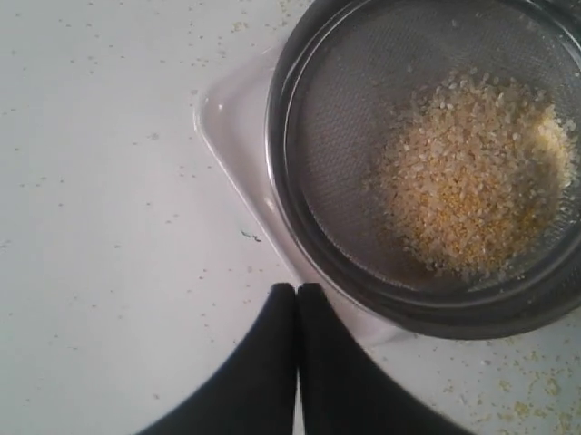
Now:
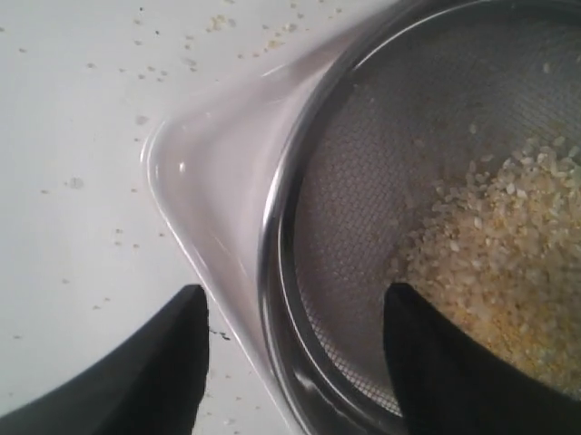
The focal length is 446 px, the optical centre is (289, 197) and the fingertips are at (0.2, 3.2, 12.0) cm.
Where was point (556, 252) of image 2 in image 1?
[476, 139]
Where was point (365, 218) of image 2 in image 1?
[345, 141]
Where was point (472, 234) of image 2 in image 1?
[418, 138]
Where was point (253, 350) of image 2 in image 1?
[279, 246]
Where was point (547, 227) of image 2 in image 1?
[470, 124]
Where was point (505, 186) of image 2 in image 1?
[438, 104]
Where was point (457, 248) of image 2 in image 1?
[409, 148]
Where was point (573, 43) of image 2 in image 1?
[473, 4]
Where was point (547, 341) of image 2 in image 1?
[481, 202]
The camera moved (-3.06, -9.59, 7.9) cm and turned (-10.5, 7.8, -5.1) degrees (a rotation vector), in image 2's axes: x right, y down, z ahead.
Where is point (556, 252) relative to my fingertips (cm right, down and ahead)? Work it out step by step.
In image 1: (476, 139)
Lens distortion: small
Without the rotation = (476, 139) rotated by (10.5, -7.8, 5.1) degrees = (421, 72)
Parallax in y = 72 − 252 = -180 px
Pixels from centre = 72 − 197 = -125 px
Depth = (focal length × move down − pixels from centre × move ahead) ÷ parallax = (446 × (-9.59) − (-125) × 7.9) ÷ (-180) = (-4277.14 − (-987.5)) ÷ (-180) = -3289.64 ÷ (-180) = 18.3 cm
Right of the camera ≈ 10.8 cm
Down from the camera ≈ 2.2 cm
From the fingertips = (right, down, depth) − fingertips = (10.8, 2.2, 18.3) − (0.2, 3.2, 12.0) = (10.6, -1.0, 6.3) cm
Would the fingertips close on that exact spot? no
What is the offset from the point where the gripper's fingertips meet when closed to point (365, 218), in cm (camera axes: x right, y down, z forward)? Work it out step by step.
In image 1: (345, 141)
Lens distortion: small
Without the rotation = (345, 141) rotated by (10.5, -7.8, 5.1) degrees = (294, 59)
Parallax in y = 59 − 218 = -159 px
Pixels from centre = 59 − 197 = -138 px
Depth = (focal length × move down − pixels from centre × move ahead) ÷ parallax = (446 × (-9.59) − (-138) × 7.9) ÷ (-159) = (-4277.14 − (-1090.2)) ÷ (-159) = -3186.94 ÷ (-159) = 20.0 cm
Right of the camera = (x − centre x) × depth ÷ focal length = (365 − 289) × 20.0 ÷ 446 = 3.4 cm
Down from the camera = (y − centre y) × depth ÷ focal length = (218 − 197) × 20.0 ÷ 446 = 0.9 cm
From the fingertips = (right, down, depth) − fingertips = (3.4, 0.9, 20.0) − (0.2, 3.2, 12.0) = (3.2, -2.3, 8.0) cm
Would the fingertips close on that exact spot? no
